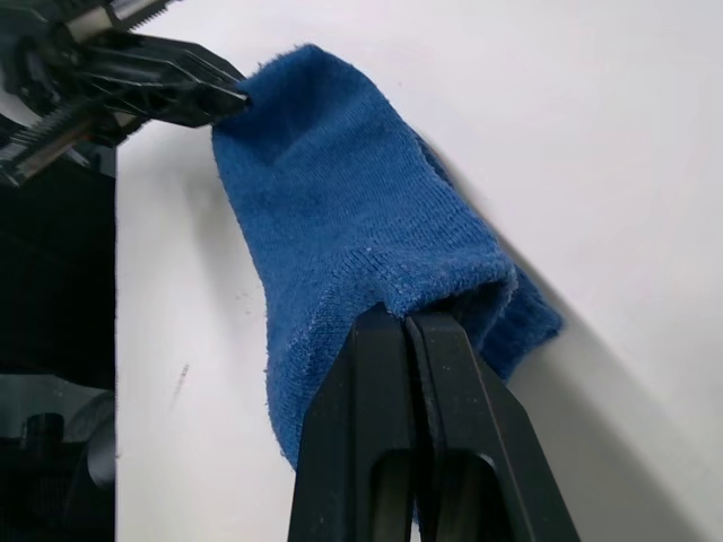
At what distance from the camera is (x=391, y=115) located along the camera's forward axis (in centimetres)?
16.5

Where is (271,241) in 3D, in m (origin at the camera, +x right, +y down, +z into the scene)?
(-0.034, -0.012, 0.172)

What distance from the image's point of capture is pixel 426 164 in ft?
0.49

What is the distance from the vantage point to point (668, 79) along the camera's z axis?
151mm

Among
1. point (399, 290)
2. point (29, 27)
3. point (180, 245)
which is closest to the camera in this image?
point (399, 290)

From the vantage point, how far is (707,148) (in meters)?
0.13

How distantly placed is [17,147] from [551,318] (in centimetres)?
20.3

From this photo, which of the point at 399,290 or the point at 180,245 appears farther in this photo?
the point at 180,245

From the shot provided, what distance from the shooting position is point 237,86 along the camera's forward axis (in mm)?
167

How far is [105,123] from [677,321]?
22.8 centimetres

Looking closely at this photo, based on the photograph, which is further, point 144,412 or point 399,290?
point 144,412

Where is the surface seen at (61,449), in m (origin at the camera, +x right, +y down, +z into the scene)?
(-0.329, 0.197, 0.485)

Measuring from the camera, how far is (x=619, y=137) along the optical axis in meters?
0.15

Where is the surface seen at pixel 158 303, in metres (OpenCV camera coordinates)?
(-0.106, 0.017, 0.234)

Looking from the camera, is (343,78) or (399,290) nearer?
(399,290)

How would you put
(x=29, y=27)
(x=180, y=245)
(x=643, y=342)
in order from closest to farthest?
(x=643, y=342) < (x=29, y=27) < (x=180, y=245)

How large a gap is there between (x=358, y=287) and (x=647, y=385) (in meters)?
0.08

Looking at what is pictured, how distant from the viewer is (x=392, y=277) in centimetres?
9.7

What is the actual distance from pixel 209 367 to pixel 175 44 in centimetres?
13.4

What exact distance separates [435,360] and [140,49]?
0.18 meters

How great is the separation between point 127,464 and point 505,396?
190 millimetres

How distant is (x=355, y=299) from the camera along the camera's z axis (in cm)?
10.9

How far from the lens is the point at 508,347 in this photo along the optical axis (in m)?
0.13
